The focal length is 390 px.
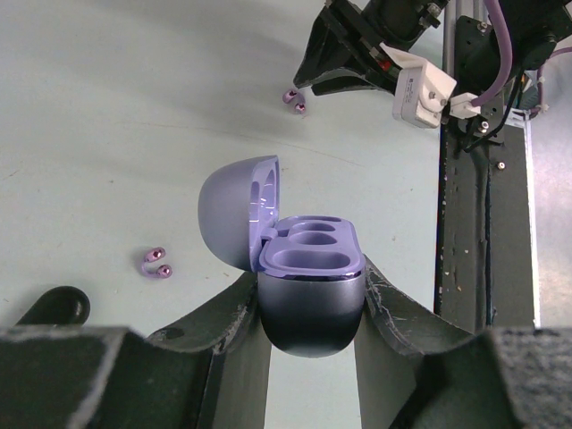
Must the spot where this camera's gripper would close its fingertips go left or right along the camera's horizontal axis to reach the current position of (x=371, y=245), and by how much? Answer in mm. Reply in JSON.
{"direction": "right", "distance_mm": 80}

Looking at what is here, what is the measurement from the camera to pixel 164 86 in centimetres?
42.3

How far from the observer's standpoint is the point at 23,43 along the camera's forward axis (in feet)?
1.348

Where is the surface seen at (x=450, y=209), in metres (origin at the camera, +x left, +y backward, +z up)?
(-0.193, -0.435, 0.006)

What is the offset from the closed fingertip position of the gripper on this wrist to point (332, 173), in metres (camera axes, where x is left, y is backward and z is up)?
(-0.040, -0.277, 0.064)

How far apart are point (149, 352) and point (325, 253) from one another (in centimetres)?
7.0

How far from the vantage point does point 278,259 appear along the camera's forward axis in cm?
9.8

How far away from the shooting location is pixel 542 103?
1.666 feet

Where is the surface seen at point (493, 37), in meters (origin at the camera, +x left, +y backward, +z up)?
(-0.254, -0.446, 0.217)

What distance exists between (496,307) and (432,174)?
0.167 metres

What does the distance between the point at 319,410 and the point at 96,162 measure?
1.016 feet

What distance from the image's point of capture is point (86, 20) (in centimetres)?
43.2

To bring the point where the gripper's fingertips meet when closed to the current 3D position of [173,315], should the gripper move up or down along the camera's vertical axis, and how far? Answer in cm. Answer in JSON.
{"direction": "down", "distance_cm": 7.1}

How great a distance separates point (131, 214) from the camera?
37.5cm

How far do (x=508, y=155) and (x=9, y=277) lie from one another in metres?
0.550

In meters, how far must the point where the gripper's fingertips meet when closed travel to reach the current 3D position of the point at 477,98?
0.236

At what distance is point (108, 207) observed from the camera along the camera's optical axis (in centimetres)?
37.3

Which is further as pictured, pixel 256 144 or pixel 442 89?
pixel 256 144

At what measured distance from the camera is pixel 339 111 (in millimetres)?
454

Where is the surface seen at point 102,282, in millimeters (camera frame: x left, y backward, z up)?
(160, -352, -60)

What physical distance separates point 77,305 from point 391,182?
33.1 centimetres

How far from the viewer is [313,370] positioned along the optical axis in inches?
4.26

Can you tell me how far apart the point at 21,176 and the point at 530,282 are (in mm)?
538

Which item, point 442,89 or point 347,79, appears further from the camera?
point 347,79

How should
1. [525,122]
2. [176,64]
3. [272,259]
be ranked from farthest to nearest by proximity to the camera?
1. [525,122]
2. [176,64]
3. [272,259]

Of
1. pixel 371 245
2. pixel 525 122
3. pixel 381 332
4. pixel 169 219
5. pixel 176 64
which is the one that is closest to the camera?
pixel 381 332

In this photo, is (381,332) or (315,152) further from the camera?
(315,152)
